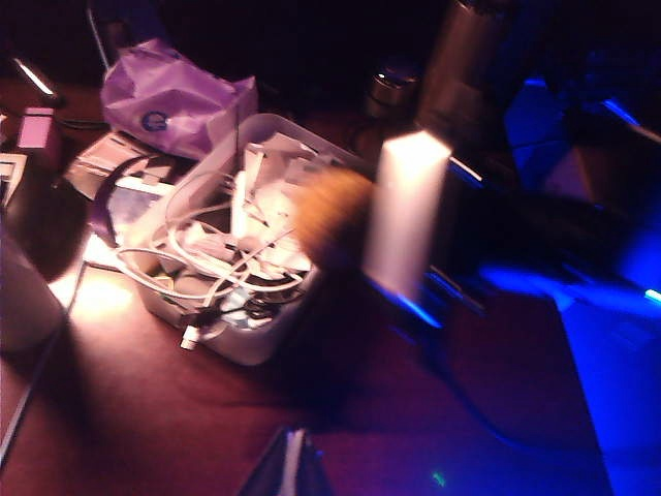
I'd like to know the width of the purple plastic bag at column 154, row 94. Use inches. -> 3.8 inches
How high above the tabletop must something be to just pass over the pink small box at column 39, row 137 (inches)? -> 1.5 inches
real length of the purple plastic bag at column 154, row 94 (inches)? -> 5.8 inches
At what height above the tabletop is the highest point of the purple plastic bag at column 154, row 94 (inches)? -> 3.8 inches
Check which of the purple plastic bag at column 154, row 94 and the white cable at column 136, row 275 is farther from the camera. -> The purple plastic bag
